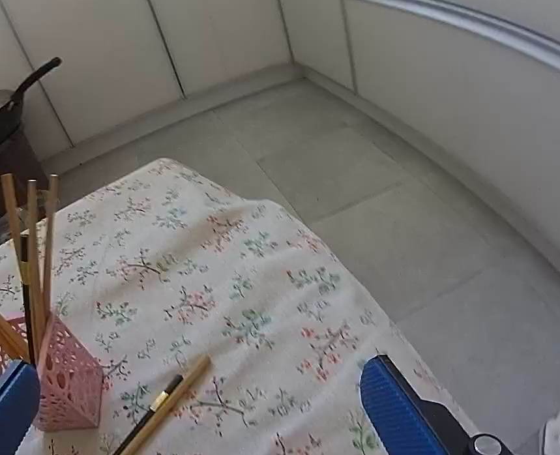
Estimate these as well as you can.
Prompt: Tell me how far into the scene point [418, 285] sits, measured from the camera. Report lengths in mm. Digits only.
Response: 699

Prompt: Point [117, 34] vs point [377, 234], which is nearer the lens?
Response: point [377, 234]

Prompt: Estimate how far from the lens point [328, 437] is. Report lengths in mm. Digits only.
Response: 285

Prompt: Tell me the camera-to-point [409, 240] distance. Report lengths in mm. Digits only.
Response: 779

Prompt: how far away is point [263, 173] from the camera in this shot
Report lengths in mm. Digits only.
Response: 1029

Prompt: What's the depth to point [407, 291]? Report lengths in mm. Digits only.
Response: 693

